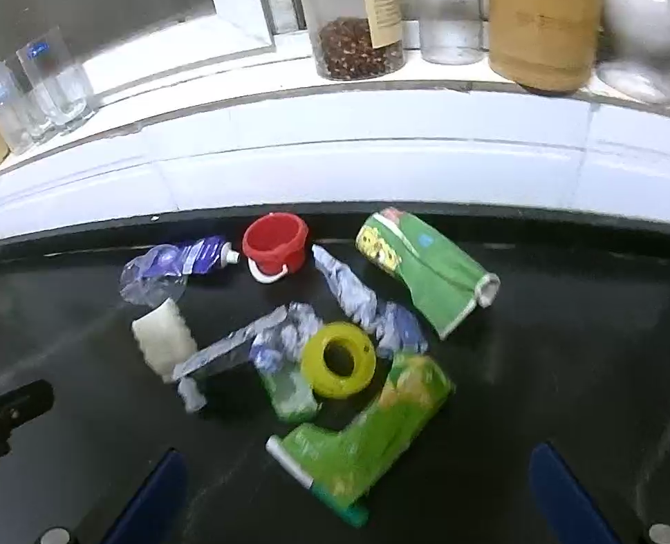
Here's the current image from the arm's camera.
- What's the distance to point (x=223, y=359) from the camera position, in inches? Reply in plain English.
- In camera coordinates, point (x=223, y=359) has a depth of 13.4 in.
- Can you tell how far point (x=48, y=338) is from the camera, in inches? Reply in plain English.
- From the lens, point (x=48, y=338) is about 18.1 in away.
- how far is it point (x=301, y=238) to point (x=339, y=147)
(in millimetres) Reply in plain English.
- The distance of point (x=301, y=238) from point (x=339, y=147) is about 96 mm.
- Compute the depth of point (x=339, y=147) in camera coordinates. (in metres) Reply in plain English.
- Along the camera's viewing axis, point (x=339, y=147) is 0.399 m out.
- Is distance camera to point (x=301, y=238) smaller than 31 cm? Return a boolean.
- False
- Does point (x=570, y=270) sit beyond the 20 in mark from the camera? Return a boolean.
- False
